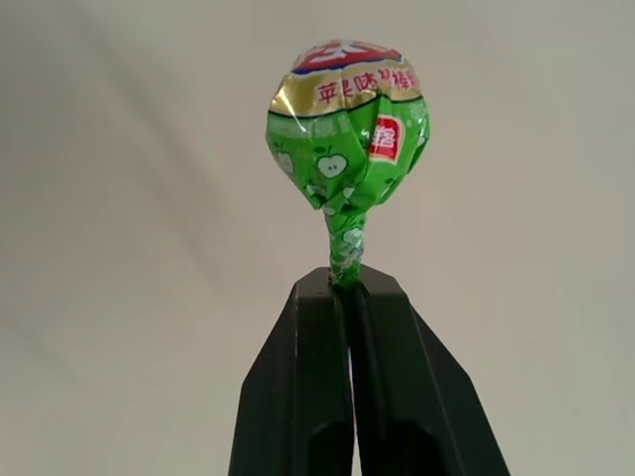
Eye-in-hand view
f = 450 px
Query: I'm checking: the green-wrapped lollipop @ [348, 126] further than 0.2 metres from the camera? Reply YES or NO.
Result: NO.
Query: Which one's nearer, the spot at pixel [154, 135] or the spot at pixel [410, 132]?
Result: spot at pixel [410, 132]
Query: Would you say the spot at pixel [344, 253] lies more than 0.05 metres from where the camera is? Reply YES or NO.
Result: YES.
